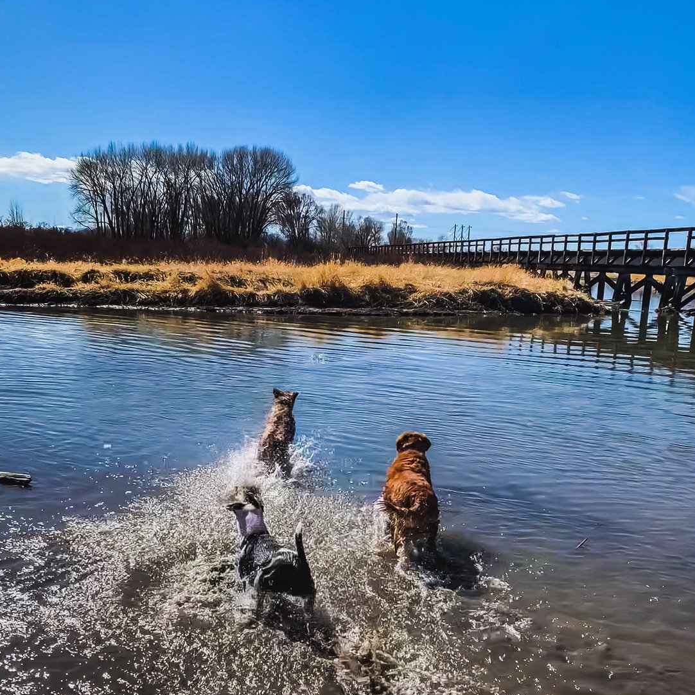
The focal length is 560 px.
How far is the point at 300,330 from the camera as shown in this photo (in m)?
16.8

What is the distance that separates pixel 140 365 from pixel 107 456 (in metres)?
4.94

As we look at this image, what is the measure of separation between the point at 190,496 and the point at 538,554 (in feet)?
9.13

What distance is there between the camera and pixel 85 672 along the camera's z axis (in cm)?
262

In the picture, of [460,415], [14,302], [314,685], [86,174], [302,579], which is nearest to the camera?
[314,685]

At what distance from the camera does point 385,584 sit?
351cm

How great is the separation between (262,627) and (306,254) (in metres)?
46.2

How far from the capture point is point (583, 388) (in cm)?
966

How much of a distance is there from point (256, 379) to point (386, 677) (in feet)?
23.3

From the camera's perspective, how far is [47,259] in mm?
32991

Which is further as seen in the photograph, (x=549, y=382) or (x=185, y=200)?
(x=185, y=200)

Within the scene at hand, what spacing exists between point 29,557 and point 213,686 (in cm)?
172

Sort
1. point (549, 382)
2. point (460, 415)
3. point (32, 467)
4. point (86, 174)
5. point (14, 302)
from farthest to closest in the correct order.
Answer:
point (86, 174) → point (14, 302) → point (549, 382) → point (460, 415) → point (32, 467)

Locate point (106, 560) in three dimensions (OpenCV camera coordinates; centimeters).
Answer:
(-156, 138, 358)

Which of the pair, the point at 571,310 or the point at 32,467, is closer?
the point at 32,467

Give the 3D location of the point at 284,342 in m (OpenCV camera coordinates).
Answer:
(-1.60, -0.12, 14.01)

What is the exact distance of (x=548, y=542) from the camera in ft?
13.9

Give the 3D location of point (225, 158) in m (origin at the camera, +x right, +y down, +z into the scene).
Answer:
(-12.75, -19.69, 57.85)

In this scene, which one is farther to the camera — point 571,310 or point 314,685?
point 571,310

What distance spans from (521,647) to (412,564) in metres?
0.94

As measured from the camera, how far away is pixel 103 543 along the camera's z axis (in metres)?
3.79

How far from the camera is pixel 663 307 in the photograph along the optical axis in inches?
1037

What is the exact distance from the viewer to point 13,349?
11171 millimetres
